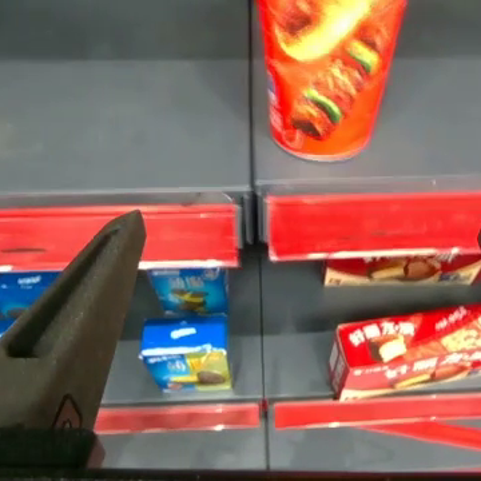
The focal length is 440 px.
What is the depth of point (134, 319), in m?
0.631
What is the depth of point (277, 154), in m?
0.279
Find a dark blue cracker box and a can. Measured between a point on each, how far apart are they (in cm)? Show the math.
Dark blue cracker box: at (183, 342), depth ≈ 49.5 cm
Can: at (329, 38), depth ≈ 21.5 cm
Gap across the image ≈ 25.5 cm
Depth gap = 49.5 − 21.5 = 28.0 cm
Total distance = √(gap across the image² + depth gap²) = √(25.5² + 28.0²) = 37.9 cm
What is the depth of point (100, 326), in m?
0.093
